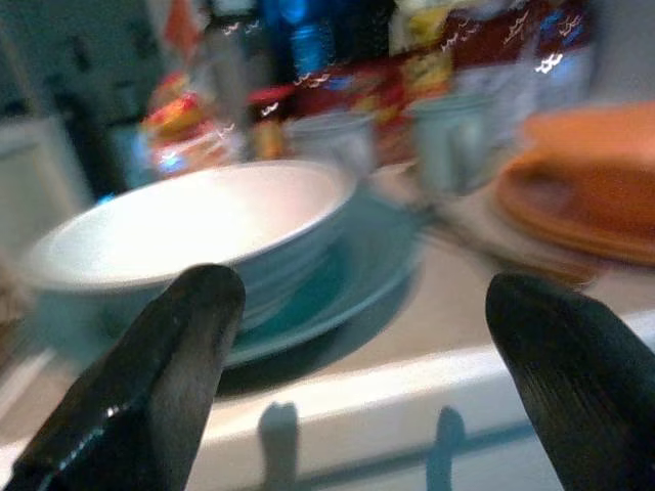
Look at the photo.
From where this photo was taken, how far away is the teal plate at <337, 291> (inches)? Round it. 9 in
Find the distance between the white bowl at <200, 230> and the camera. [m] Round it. 0.28 m
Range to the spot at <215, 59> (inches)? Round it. 21 in
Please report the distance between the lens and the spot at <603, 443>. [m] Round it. 0.06 m
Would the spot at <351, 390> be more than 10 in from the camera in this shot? nope
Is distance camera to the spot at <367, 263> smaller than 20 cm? nope
